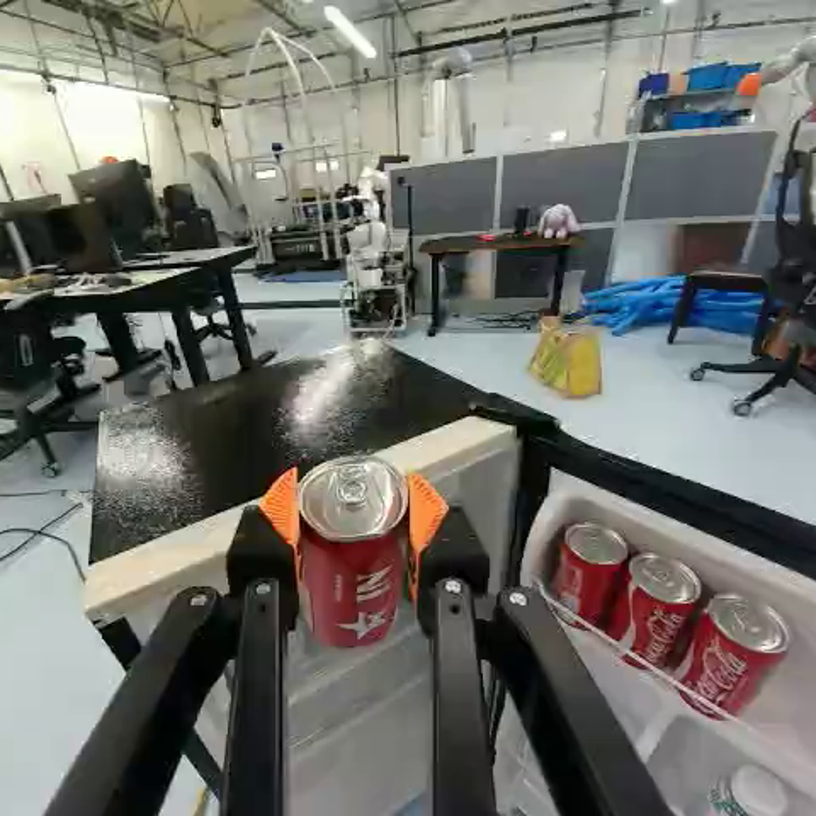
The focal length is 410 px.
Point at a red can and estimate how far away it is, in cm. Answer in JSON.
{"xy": [742, 636], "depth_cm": 30.5}
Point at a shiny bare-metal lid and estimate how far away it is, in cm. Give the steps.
Location: (352, 497)
Edge pixels: (300, 498), (407, 498)
Apparent size = 407 − 300 = 107 px
Real size ≈ 4.7 cm
Distance from the camera = focal length × real size ÷ apparent size = 410 × 4.7 ÷ 107 = 18.0 cm
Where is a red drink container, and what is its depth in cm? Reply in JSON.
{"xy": [655, 604], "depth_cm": 34.4}
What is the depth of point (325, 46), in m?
6.32
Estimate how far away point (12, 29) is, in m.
4.62
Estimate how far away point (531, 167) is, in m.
2.99
